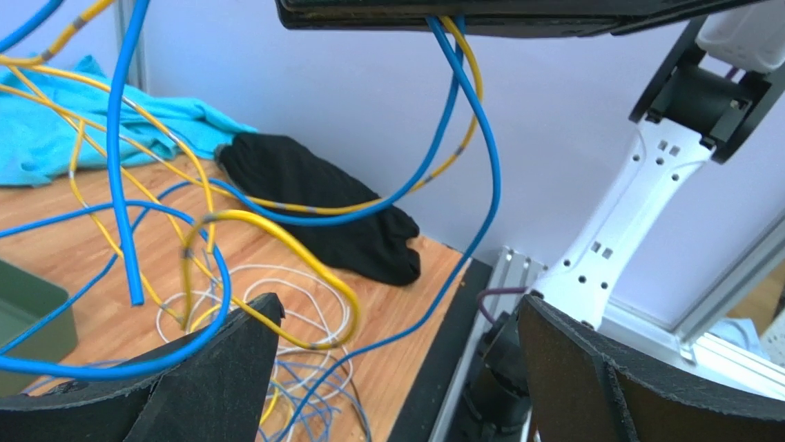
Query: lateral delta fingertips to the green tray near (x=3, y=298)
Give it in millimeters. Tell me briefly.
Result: About 357 millimetres left, I think.
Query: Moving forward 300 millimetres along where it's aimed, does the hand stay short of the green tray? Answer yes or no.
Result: no
